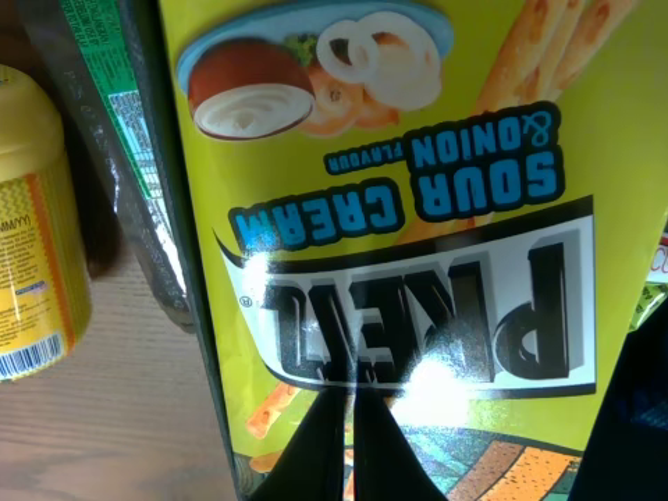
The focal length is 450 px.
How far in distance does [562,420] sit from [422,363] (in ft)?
0.101

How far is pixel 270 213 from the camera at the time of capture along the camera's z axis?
0.076 meters

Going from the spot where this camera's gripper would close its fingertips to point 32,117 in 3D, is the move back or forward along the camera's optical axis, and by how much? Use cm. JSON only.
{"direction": "forward", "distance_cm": 3.1}

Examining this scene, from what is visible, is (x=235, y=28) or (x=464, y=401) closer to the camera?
(x=235, y=28)

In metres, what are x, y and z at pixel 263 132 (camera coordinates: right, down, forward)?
(-0.011, -0.018, 0.070)

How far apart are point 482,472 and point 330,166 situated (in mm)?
75

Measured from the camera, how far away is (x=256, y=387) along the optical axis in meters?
0.097

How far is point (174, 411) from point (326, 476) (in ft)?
0.640

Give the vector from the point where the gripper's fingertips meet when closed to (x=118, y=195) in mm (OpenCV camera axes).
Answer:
(-70, -51, 50)

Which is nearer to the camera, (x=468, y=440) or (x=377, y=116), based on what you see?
(x=377, y=116)

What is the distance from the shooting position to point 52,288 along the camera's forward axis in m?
0.145

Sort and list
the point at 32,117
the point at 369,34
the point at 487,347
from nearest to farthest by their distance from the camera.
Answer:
the point at 369,34 → the point at 487,347 → the point at 32,117

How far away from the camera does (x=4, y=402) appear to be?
244 mm

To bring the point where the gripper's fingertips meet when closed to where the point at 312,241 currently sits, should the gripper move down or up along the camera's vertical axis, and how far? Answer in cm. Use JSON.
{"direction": "up", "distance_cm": 3.5}

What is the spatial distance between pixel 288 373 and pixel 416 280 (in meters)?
0.034

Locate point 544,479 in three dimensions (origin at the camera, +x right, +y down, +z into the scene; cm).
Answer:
(4.6, 5.0, 9.6)

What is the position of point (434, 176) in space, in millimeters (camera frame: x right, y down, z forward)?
(15, -11, 69)

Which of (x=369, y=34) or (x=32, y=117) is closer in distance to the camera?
(x=369, y=34)

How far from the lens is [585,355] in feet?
0.260

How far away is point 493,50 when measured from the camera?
6.0 cm

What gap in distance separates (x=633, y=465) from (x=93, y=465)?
0.279 meters

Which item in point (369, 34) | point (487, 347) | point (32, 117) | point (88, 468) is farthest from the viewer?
point (88, 468)

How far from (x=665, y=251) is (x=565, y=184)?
0.088 m

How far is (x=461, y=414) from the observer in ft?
0.296

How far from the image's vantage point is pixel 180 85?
6.9 cm

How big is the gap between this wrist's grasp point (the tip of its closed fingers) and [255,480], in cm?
4.0

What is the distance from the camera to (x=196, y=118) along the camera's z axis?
7.1cm
